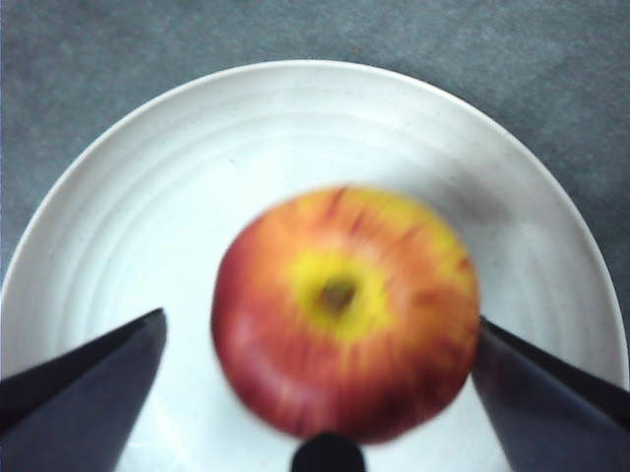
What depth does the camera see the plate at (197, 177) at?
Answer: 17.0 centimeters
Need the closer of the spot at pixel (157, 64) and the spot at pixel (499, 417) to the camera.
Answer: The spot at pixel (499, 417)
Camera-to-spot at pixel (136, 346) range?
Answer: 9.5 centimeters
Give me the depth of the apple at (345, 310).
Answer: 9.8 centimeters
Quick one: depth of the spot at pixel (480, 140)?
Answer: 15.1 centimeters
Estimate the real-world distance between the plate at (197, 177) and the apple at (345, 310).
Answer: 9.7 centimeters
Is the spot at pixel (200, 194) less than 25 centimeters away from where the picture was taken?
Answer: Yep
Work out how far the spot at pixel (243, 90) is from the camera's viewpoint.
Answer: 15.9 centimeters
